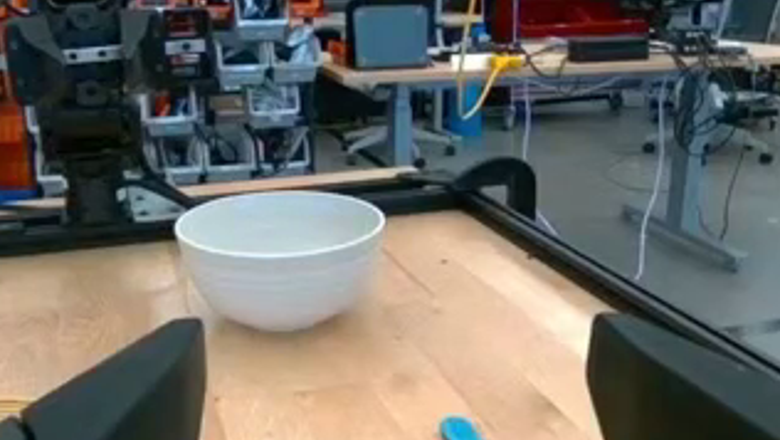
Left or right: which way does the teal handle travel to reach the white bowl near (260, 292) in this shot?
Left

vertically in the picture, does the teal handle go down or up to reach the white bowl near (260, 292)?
Up

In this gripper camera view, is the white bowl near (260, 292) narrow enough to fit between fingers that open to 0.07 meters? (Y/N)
N

